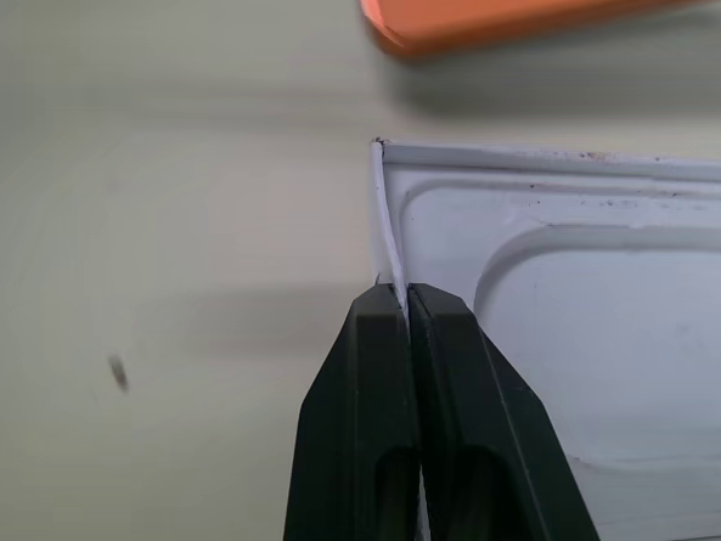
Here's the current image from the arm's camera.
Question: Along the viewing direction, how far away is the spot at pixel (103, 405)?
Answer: 0.108 m

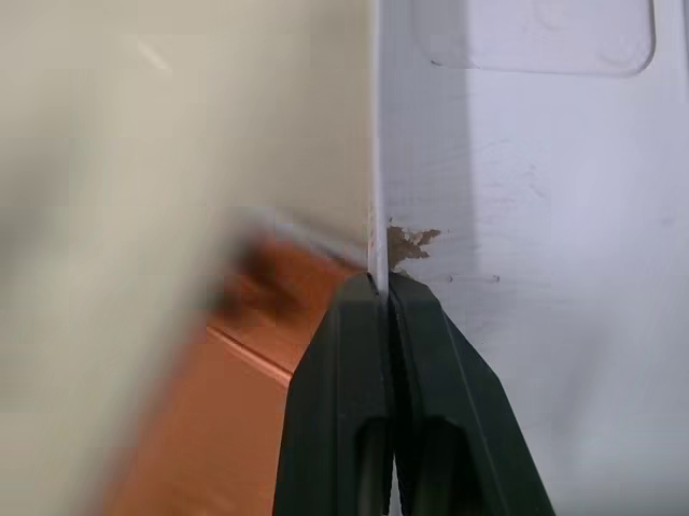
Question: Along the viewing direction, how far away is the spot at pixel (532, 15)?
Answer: 0.134 m

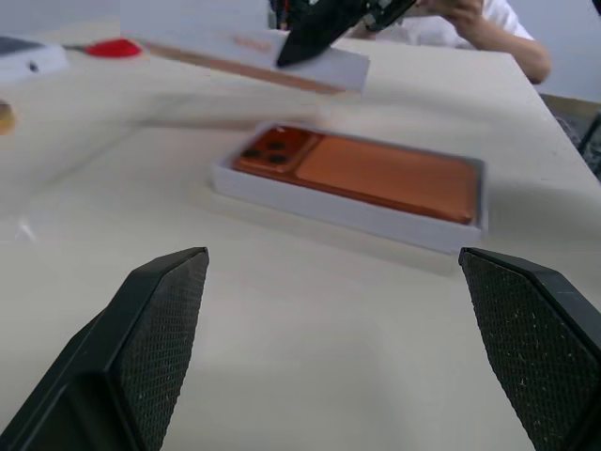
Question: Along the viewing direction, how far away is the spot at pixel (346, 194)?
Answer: 0.227 m

